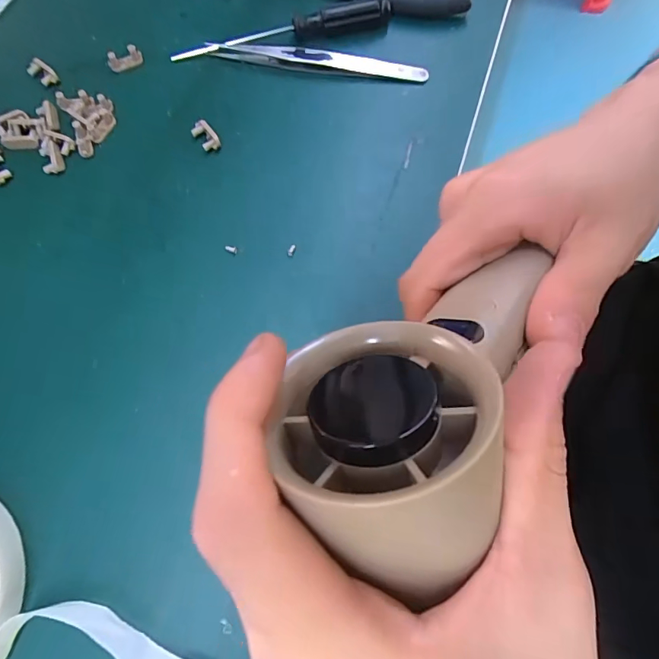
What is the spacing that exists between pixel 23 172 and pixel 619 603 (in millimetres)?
444

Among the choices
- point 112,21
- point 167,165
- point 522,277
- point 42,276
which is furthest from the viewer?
point 112,21

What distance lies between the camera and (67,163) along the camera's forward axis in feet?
0.754

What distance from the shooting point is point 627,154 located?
15.5 centimetres

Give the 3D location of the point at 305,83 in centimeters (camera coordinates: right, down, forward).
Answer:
(-1.4, -14.7, 25.5)

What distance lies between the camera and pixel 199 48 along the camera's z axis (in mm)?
251

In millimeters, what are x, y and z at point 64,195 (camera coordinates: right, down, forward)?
(-139, -70, 223)

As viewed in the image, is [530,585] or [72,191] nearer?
[530,585]

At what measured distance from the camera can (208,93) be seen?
0.819 feet

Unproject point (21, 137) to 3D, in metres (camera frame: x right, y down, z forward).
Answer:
(-0.166, -0.103, 0.229)

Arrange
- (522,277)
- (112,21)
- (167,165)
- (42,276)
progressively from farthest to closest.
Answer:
(112,21) > (167,165) > (42,276) > (522,277)

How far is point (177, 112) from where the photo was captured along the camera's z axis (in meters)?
0.244

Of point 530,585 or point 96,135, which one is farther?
point 96,135

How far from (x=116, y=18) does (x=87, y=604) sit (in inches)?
12.68

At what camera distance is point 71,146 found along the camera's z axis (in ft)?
0.757

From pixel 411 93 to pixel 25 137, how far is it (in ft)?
0.709

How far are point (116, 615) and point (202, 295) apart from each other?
14.0 centimetres

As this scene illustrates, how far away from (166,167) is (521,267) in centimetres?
18.9

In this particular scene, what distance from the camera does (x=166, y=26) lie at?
26.4 cm

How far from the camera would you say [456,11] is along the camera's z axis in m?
0.266

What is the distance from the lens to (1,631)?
15.0 centimetres

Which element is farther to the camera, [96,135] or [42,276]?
[96,135]
